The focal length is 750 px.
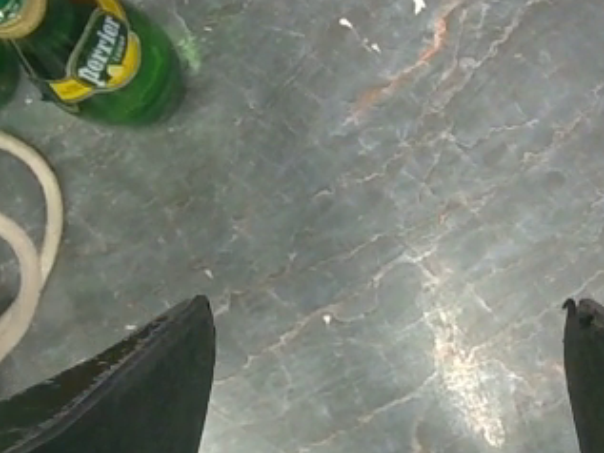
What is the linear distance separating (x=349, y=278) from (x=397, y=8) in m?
0.173

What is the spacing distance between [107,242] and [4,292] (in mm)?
71

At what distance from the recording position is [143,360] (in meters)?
0.113

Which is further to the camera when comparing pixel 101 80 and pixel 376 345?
pixel 376 345

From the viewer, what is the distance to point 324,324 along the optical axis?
470mm

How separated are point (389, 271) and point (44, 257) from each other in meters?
0.213

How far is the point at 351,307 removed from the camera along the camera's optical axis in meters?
0.468

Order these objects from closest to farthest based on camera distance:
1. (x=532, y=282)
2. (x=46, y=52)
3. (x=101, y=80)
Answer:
(x=46, y=52)
(x=101, y=80)
(x=532, y=282)

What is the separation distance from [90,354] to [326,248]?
16.2 centimetres

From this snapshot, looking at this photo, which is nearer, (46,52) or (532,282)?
(46,52)

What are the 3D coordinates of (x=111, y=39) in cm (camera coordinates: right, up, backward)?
(-8.7, 8.7, -35.8)

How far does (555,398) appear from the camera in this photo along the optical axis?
45.7 centimetres

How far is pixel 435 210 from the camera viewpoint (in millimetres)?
464

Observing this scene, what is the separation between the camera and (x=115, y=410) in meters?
0.100

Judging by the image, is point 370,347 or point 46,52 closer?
point 46,52

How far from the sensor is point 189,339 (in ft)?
0.446

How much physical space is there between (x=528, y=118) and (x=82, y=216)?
0.938 feet

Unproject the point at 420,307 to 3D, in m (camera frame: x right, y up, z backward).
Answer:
(0.075, -0.051, -0.464)

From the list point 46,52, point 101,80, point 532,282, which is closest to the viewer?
point 46,52

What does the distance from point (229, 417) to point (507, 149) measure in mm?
244

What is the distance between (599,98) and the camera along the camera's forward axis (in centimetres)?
45.5

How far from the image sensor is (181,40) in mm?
478

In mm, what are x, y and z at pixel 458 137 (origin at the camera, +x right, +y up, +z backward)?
(99, 56, -463)
